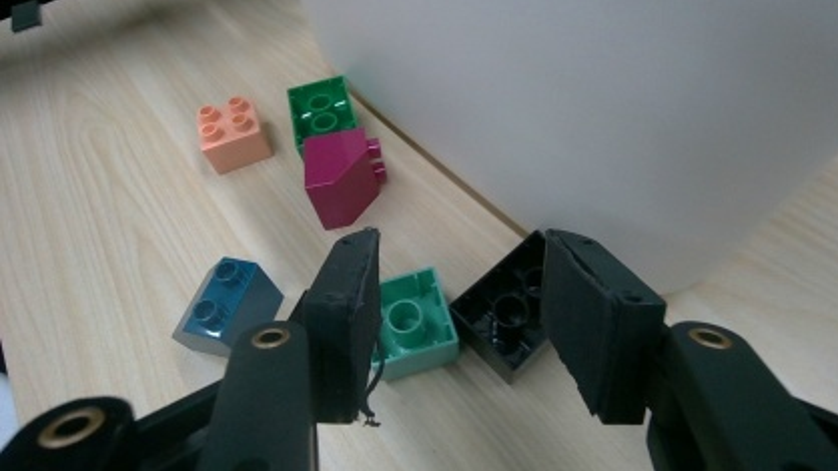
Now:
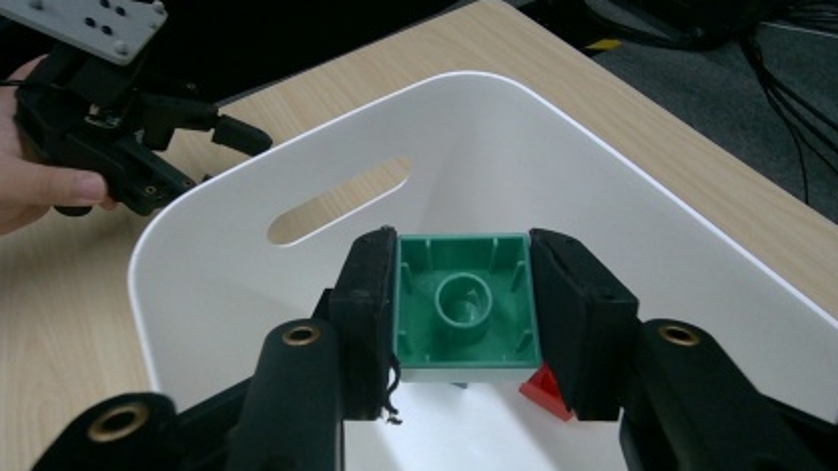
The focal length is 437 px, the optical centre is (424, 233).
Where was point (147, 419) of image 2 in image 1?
on the gripper
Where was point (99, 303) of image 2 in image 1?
[135, 63]
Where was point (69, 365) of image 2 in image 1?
[113, 104]
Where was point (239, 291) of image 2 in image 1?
out of view
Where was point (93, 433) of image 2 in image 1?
on the gripper
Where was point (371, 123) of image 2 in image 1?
out of view
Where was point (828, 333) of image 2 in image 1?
out of view
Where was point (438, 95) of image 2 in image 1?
out of view
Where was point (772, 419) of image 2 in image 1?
on the gripper
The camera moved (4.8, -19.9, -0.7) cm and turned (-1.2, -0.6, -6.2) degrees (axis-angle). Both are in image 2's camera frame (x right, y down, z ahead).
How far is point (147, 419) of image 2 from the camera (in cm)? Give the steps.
Same point in image 1: it moves with the camera, so can't triangulate
Depth ≈ 5.6 cm
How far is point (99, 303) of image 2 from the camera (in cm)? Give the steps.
Same point in image 1: (135, 63)
Lens distortion: small
With the camera's turn undone = (135, 63) rotated by (1.2, 0.6, 6.2) degrees = (159, 23)
Shift in y = 23 - 303 = -280 px
Pixels from centre = 23 - 233 = -210 px
Depth = (focal length * move down - pixels from centre * move ahead) / shift = (437 * (-19.9) - (-210) * (-0.7)) / (-280) = (-8696.3 - 147) / (-280) = -8843.3 / (-280) = 31.6 cm
